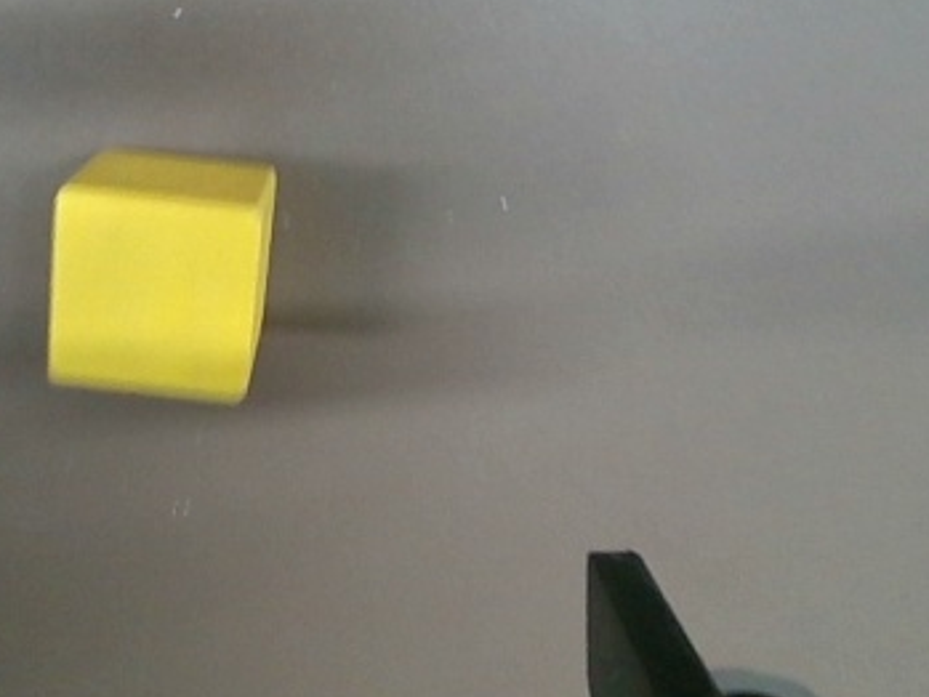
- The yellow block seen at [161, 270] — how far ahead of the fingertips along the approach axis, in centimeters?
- 10.7 cm
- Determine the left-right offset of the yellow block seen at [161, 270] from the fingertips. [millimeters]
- left by 38 mm
